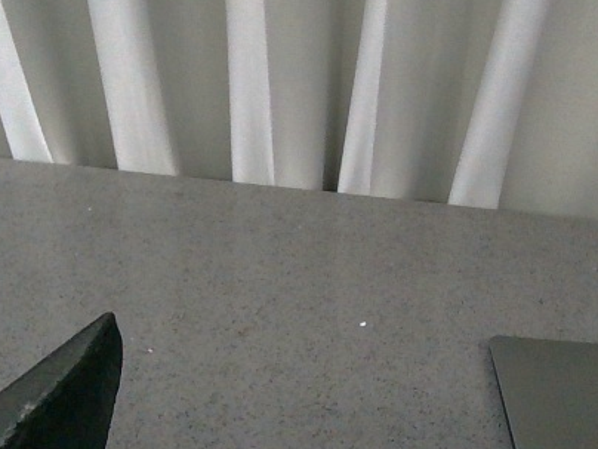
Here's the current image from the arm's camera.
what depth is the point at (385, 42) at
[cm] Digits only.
56.5

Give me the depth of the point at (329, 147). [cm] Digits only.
68.8

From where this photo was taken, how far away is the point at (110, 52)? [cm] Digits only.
63.3

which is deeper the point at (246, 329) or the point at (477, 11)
point at (477, 11)

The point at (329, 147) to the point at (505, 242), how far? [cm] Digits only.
22.3

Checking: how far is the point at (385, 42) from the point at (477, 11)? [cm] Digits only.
10.1

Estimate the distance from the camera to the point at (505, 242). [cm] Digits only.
62.2

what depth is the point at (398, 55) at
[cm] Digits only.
57.7

